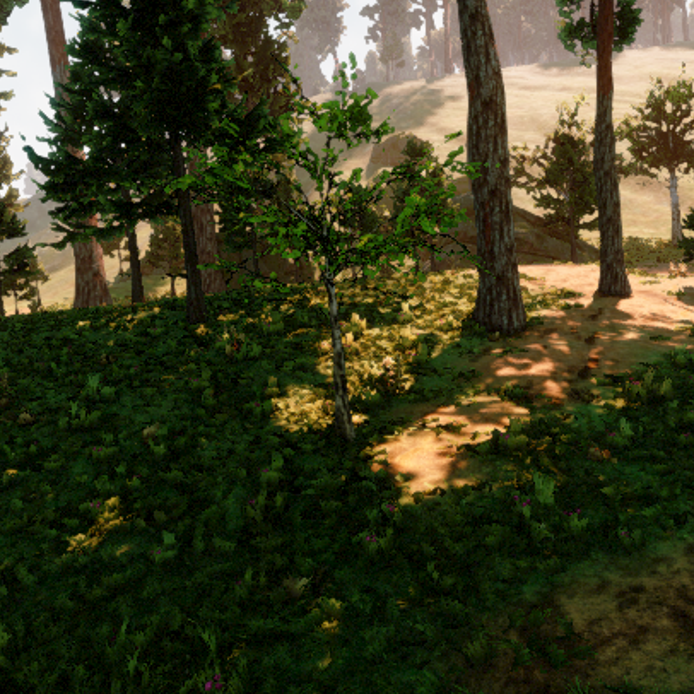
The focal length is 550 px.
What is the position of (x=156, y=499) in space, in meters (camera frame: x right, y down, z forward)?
(-2.60, 2.02, 7.60)

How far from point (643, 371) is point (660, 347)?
1.76 meters

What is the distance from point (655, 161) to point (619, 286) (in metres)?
19.3

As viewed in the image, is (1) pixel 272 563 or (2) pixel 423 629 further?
(1) pixel 272 563

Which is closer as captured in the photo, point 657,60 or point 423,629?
point 423,629

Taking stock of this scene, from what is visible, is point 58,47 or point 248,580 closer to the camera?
point 248,580

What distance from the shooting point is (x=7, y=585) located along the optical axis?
631 centimetres

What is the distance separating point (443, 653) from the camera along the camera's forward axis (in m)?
4.95

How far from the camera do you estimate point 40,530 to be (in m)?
7.18

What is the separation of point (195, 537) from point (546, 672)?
4.01m

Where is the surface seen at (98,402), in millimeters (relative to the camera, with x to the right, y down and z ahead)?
(-4650, 982, 10193)

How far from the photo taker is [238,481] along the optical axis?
7919 millimetres

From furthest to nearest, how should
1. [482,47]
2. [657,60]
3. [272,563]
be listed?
[657,60] > [482,47] > [272,563]

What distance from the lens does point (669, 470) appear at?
745 centimetres

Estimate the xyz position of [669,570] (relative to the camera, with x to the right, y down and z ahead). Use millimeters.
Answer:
(3068, 2084, 5664)

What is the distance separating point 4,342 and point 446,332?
1180 centimetres

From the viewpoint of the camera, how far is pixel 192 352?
12.1 m

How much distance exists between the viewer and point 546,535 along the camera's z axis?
242 inches

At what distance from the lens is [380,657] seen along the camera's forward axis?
4957mm

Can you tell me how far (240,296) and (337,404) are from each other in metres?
9.24

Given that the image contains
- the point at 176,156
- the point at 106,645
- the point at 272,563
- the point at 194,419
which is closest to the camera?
the point at 106,645

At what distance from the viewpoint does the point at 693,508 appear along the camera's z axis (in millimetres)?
6656

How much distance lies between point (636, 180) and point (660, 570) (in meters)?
43.8
